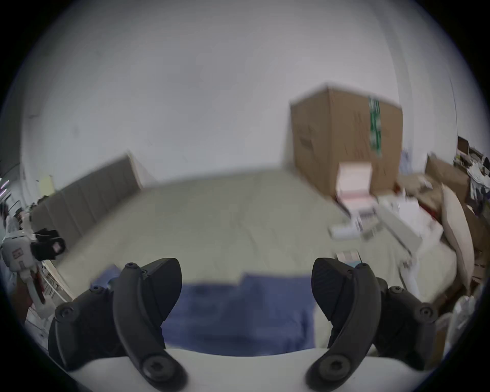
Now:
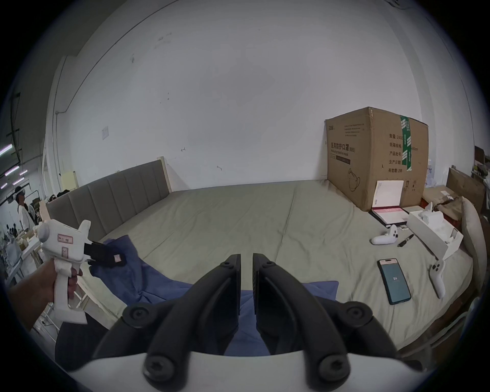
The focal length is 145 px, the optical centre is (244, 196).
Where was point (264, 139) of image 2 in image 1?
[226, 127]
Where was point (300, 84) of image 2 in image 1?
[265, 68]
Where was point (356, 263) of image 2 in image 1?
[309, 258]
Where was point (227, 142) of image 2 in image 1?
[190, 132]
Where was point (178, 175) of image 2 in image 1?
[145, 170]
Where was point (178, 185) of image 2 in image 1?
[146, 179]
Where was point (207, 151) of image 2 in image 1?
[171, 143]
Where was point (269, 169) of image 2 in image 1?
[234, 157]
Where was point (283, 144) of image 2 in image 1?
[247, 130]
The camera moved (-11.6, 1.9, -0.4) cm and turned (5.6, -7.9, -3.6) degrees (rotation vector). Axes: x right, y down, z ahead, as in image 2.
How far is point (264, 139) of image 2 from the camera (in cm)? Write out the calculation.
Same point in image 1: (226, 127)
Lens distortion: too large to triangulate
Estimated depth ≈ 110.6 cm
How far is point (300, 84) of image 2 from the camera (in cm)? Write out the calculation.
Same point in image 1: (265, 68)
Lens distortion: too large to triangulate
Estimated depth ≈ 87.5 cm
